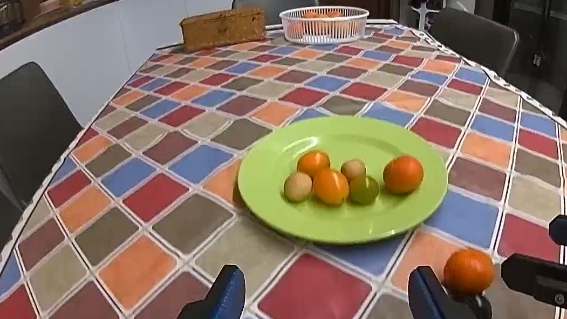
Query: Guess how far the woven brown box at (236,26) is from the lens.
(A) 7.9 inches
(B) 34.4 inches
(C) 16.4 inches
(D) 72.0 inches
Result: (B)
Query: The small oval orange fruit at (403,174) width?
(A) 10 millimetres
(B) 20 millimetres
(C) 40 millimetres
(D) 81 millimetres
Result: (C)
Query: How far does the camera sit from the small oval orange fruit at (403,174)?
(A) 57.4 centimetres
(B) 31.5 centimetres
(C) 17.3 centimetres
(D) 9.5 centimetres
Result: (B)
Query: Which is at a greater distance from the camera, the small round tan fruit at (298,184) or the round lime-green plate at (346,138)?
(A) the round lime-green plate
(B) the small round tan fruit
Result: (A)
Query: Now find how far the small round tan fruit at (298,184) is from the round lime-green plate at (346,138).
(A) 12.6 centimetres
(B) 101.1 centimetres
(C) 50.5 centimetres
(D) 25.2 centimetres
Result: (A)
